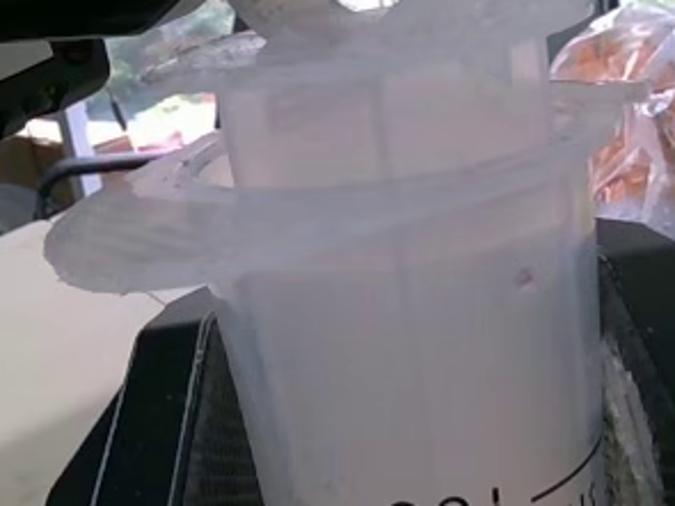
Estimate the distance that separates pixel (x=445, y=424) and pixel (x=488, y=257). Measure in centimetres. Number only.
1.5
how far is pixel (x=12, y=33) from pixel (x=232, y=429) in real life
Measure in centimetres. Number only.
4.3
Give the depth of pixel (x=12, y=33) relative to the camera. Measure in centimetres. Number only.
8.5
